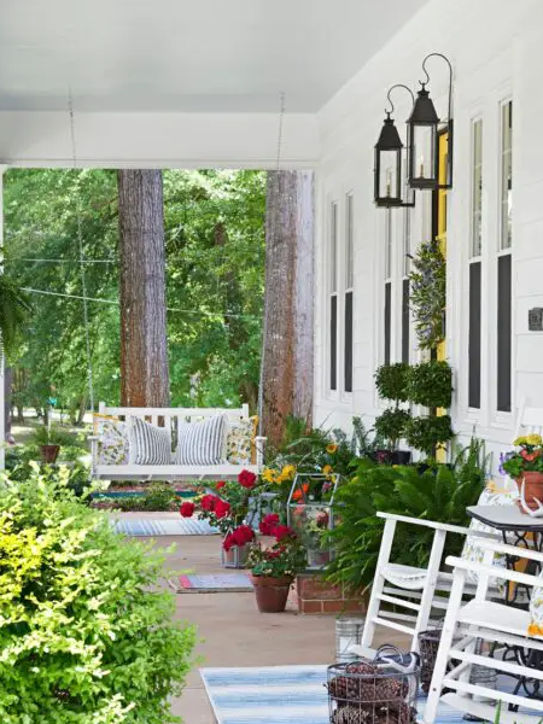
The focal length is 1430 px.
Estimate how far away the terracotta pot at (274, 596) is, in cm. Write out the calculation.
Edge pixels: (251, 580), (292, 580)
Physical size ~ 21.6 cm
Size in pixels = 292 - 251 = 41 px
Depth = focal length * physical size / size in pixels = 1430 * 21.6 / 41 = 753.4 cm
